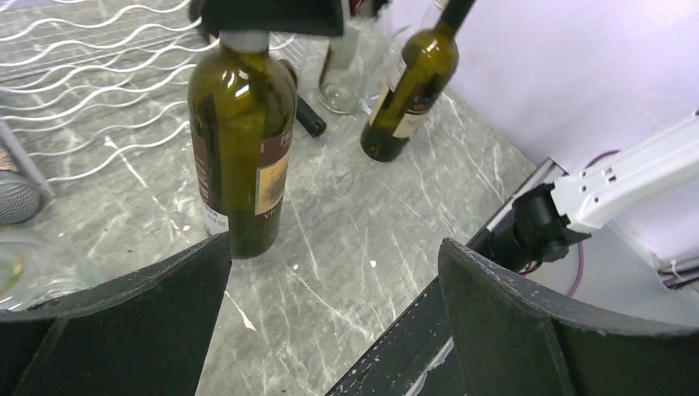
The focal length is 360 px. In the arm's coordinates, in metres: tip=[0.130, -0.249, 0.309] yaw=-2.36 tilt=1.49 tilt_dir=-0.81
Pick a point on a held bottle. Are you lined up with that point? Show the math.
Held bottle: pixel (243, 140)
Going straight down, the gripper lands at: (255, 362)
Offset right in the picture ≈ -0.050 m
Offset up in the picture ≈ 0.093 m
Picture right, in the arm's axes = (cos(yaw), sin(yaw)) = (cos(-2.36), sin(-2.36)) = (-0.710, -0.704)
Picture up, in the arm's axes = (-sin(yaw), cos(yaw)) = (0.704, -0.710)
Move = offset right * picture right + offset up * picture up = -0.050 * (-0.710, -0.704) + 0.093 * (0.704, -0.710) = (0.101, -0.031) m
New position = tip + move = (0.130, -0.249) + (0.101, -0.031) = (0.231, -0.280) m
Length of the move = sqrt(0.101^2 + (-0.031)^2) = 0.106 m
Lined up (within 0.02 m)? 0.106 >= 0.02, so no
